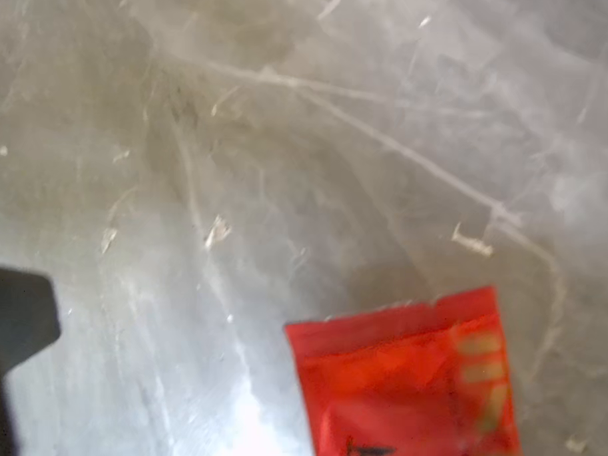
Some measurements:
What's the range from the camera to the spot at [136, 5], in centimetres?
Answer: 18.4
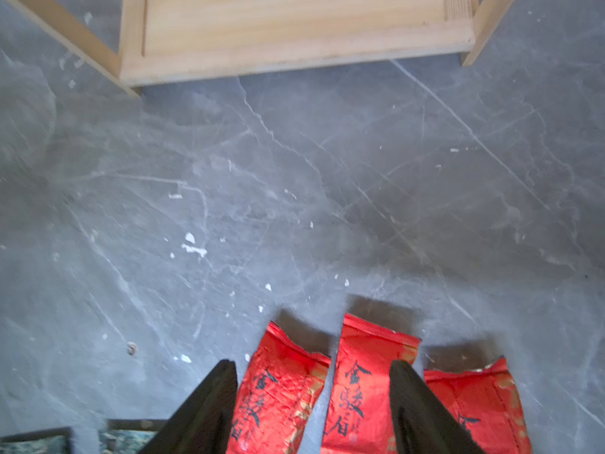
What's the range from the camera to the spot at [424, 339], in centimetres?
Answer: 19.5
